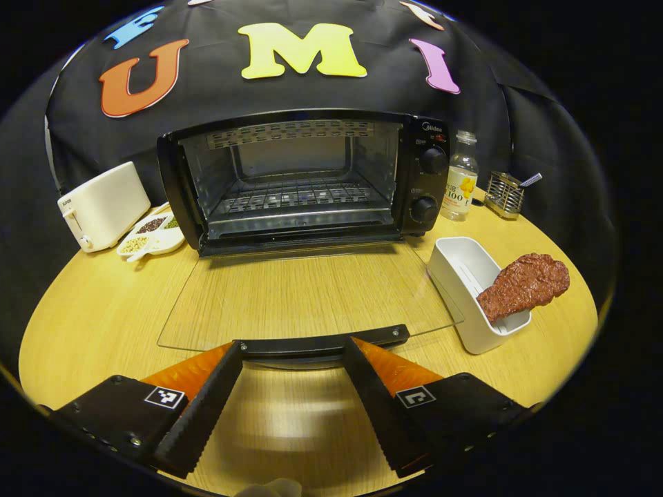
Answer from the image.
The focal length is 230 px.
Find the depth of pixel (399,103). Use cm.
About 48.4 centimetres.
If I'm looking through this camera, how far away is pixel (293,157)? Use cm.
About 42.5 centimetres.
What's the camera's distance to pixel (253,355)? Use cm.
About 14.0 centimetres.
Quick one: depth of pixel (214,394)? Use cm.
About 7.5 centimetres.
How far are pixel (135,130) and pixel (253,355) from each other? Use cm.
About 66.4 centimetres.
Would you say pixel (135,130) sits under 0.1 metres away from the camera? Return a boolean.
False
